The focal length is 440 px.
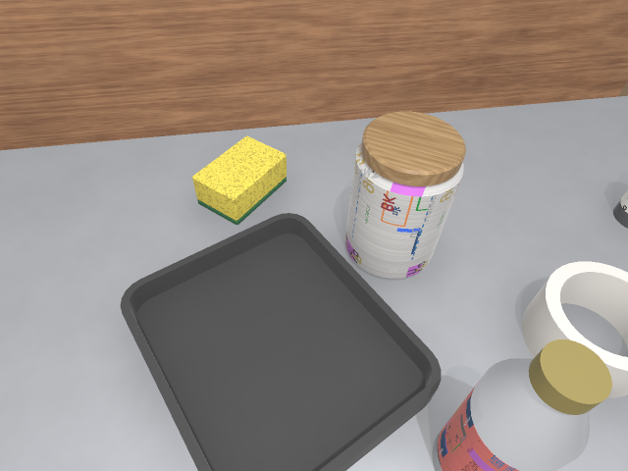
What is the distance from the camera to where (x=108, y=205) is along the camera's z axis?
1.515 feet

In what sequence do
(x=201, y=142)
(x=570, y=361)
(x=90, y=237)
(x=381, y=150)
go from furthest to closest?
(x=201, y=142), (x=90, y=237), (x=381, y=150), (x=570, y=361)

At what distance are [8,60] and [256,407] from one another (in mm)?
514

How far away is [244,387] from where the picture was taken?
0.34m

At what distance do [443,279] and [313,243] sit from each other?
0.415 feet

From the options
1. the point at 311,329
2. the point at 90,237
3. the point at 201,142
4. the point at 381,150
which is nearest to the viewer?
the point at 381,150

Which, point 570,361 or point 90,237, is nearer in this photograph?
point 570,361

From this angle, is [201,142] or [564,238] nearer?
[564,238]

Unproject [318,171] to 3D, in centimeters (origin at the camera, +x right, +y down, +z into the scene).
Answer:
(0.5, -7.5, 50.9)

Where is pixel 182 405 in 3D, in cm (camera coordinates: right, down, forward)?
(-9.8, 12.6, 32.5)

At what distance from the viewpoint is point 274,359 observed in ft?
1.15

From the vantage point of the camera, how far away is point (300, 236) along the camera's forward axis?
1.434ft

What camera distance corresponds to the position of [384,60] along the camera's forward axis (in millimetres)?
627

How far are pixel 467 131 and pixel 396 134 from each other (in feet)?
0.89

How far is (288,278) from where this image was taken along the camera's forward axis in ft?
1.32

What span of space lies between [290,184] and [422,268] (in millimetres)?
175

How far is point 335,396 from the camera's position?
33.3 centimetres

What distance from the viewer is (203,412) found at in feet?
1.06

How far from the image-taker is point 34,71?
54.6 cm

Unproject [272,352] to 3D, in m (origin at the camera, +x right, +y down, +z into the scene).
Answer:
(-0.034, 0.095, 0.355)

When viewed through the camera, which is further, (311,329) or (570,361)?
(311,329)

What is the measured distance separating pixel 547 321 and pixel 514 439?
0.16m

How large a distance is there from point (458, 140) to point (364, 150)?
0.07 meters
